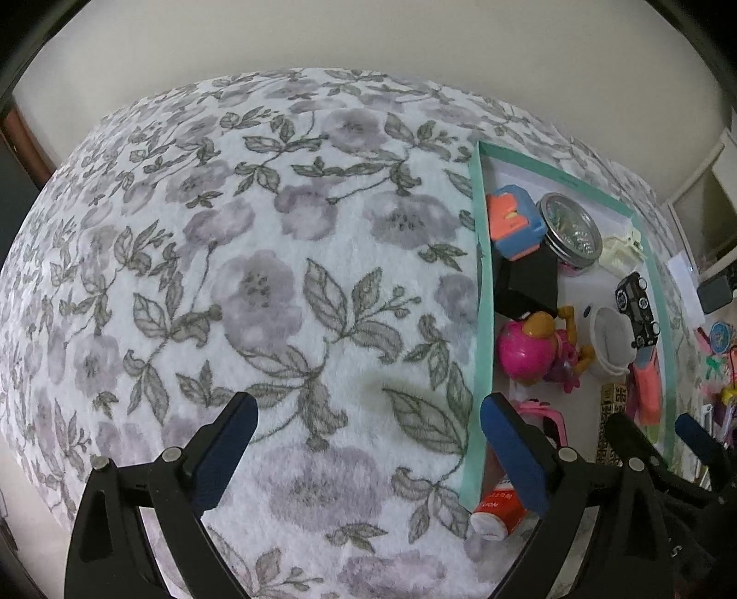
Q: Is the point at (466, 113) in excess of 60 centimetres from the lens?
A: No.
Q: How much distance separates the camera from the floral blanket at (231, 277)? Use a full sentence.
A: In this image, the depth of the floral blanket at (231, 277) is roughly 18.6 centimetres.
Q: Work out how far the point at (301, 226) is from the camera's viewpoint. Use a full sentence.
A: Looking through the camera, the point at (301, 226) is about 20.2 centimetres away.
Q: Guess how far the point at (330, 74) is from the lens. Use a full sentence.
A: From where the picture was taken, the point at (330, 74) is about 30.1 centimetres away.
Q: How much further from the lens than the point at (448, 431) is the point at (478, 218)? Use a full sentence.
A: Along the optical axis, the point at (478, 218) is offset behind the point at (448, 431) by 4.1 centimetres.
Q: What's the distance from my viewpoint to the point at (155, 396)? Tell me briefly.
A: The depth of the point at (155, 396) is 15.2 centimetres.
